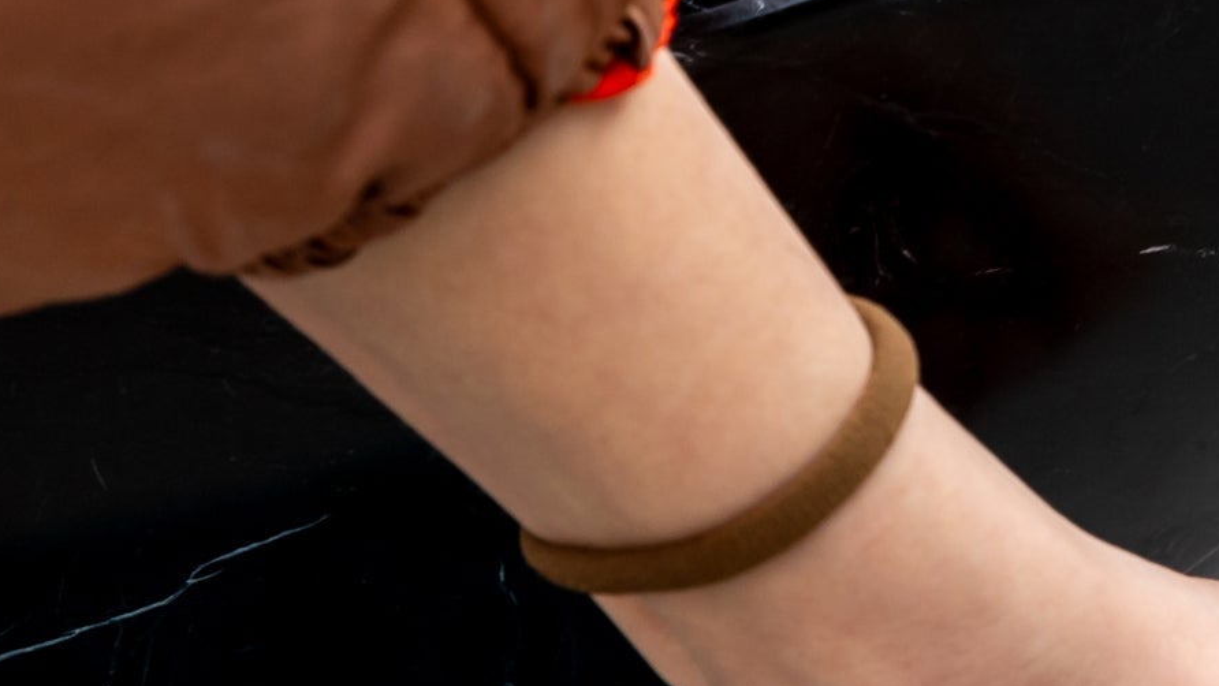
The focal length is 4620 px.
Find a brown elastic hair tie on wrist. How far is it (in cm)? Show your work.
Position in the image: (772, 509)
Opposite edges: (589, 596), (916, 386)
Size in pixels = √((916 − 589)² + (596 − 386)²) = 389 px
Real size ≈ 5.1 cm
Distance from the camera = focal length × real size / size in pixels = 4620 × 5.1 / 389 = 60.6 cm
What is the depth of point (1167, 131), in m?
0.69
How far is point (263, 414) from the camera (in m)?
0.69
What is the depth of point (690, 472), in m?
0.60
